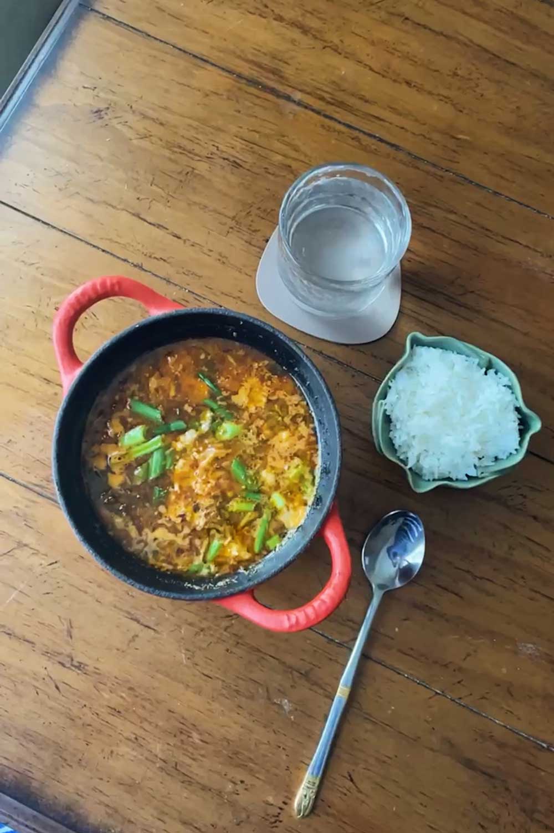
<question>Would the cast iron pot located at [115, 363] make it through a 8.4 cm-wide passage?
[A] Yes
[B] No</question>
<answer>B</answer>
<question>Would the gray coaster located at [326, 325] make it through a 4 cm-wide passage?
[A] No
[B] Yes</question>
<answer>A</answer>
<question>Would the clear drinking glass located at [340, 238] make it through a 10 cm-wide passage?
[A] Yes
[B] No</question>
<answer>A</answer>
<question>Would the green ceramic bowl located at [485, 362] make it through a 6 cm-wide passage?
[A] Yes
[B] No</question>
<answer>B</answer>
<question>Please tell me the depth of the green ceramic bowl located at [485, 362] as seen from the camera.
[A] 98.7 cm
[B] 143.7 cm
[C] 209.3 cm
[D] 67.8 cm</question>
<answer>D</answer>
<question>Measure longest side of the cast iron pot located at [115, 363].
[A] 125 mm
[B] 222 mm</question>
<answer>B</answer>
